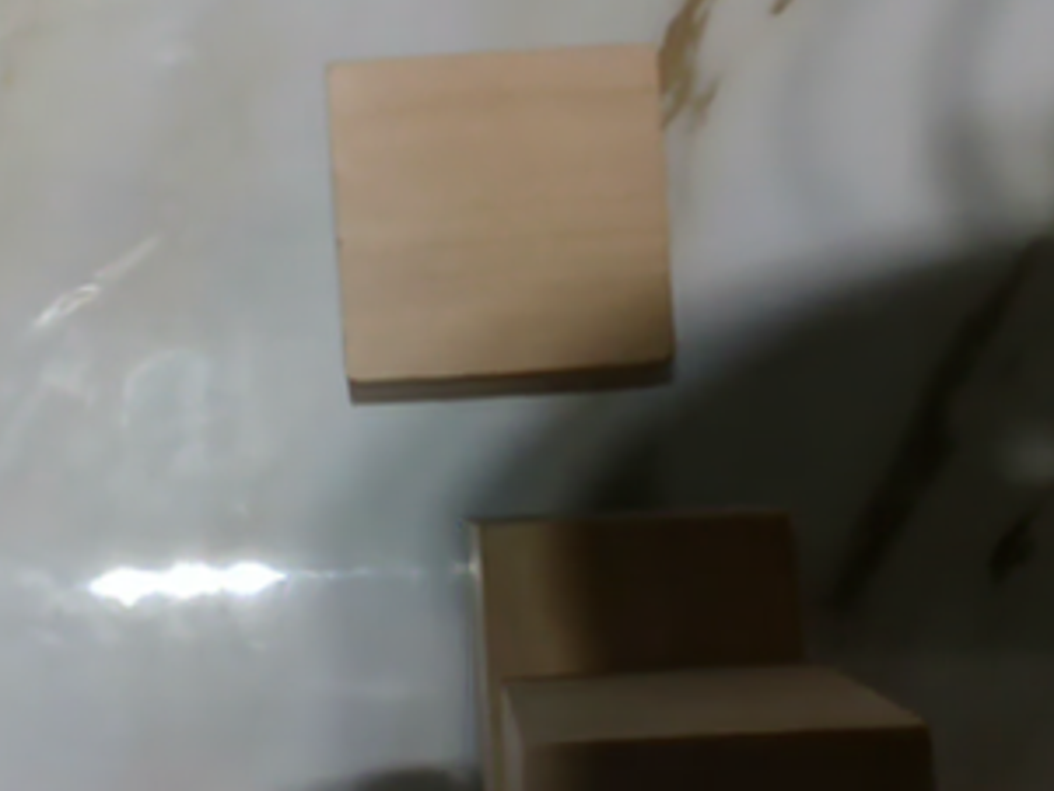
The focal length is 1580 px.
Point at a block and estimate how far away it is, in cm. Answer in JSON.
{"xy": [502, 173], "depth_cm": 23.6}
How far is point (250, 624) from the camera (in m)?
0.282
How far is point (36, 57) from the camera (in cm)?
28.0
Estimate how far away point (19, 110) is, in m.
0.280
